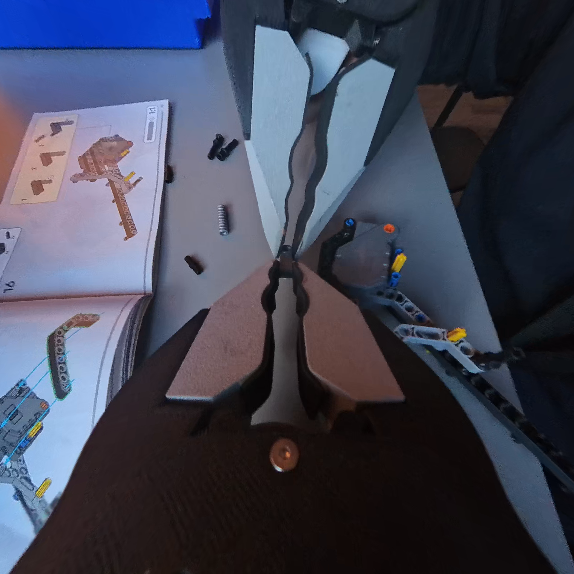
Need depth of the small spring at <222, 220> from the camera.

7.2 in.

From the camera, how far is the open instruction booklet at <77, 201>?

7.6 in.

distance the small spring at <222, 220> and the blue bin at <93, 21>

10.5 in.

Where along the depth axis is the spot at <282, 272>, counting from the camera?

5.6 in.

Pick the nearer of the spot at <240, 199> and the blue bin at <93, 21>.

The spot at <240, 199>.

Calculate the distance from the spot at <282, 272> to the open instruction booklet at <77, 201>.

7.2 in.

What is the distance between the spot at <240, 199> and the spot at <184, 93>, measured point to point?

5.7 in.

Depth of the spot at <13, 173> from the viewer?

8.0 in.

